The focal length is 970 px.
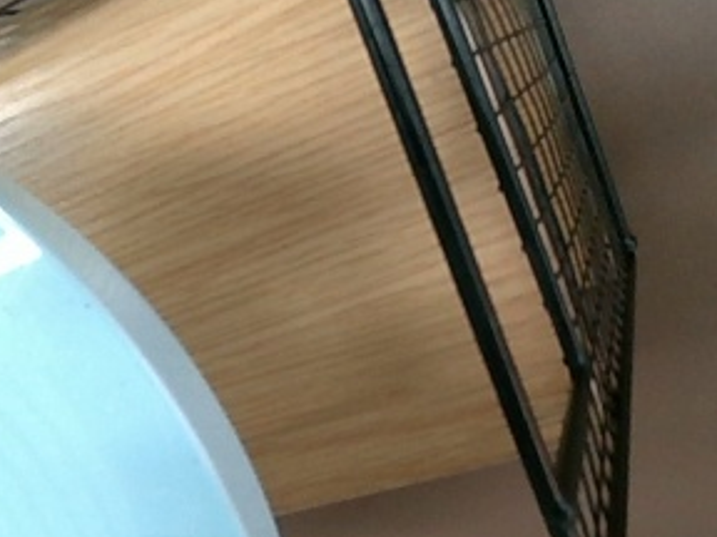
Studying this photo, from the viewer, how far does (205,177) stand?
251 millimetres

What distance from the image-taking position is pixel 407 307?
24.7 centimetres

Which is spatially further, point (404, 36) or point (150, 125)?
point (150, 125)

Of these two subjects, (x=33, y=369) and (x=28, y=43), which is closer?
(x=33, y=369)

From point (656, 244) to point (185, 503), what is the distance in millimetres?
275

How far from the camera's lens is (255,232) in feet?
0.826

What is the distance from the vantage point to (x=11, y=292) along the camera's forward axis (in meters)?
0.155

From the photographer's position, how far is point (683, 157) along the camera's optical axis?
370mm

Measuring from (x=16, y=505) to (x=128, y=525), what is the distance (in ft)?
0.078

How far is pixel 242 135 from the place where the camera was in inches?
9.65

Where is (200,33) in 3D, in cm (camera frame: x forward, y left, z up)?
(24.0, 3.9, 5.7)

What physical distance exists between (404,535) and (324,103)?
27.4 cm

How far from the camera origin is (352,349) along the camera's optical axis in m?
0.255

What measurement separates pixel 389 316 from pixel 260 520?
0.115 m

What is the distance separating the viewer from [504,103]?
0.716 feet

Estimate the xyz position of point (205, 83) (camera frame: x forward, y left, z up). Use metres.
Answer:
(0.244, 0.038, 0.046)

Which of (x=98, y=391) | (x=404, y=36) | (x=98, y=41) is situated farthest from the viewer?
(x=98, y=41)

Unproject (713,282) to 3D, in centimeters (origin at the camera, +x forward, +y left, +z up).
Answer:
(38.1, -14.0, -0.6)

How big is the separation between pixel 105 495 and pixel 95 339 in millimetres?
29

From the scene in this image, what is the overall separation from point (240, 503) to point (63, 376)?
0.041 meters

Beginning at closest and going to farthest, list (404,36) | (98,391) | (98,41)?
(98,391), (404,36), (98,41)

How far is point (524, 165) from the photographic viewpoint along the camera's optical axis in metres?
0.214

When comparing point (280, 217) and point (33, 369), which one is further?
point (280, 217)
